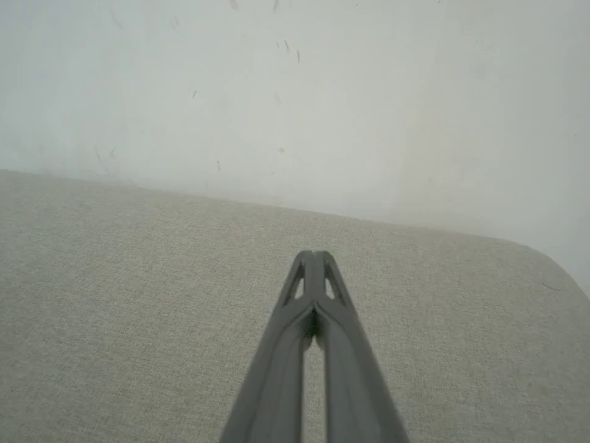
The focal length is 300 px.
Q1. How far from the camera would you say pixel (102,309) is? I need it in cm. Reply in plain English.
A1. In camera coordinates, pixel (102,309) has a depth of 27.2 centimetres.

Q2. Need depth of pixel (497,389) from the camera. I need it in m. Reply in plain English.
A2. In this image, the depth of pixel (497,389) is roughly 0.229 metres.

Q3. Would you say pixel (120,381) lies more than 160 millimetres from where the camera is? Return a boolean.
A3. true

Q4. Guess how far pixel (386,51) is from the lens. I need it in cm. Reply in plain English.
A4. The range from the camera to pixel (386,51) is 42.5 centimetres.

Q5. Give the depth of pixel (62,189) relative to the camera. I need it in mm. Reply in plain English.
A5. Relative to the camera, pixel (62,189) sits at a depth of 482 millimetres.

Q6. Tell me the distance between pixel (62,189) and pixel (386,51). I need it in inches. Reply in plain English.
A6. The estimated distance from pixel (386,51) to pixel (62,189) is 20.9 inches.

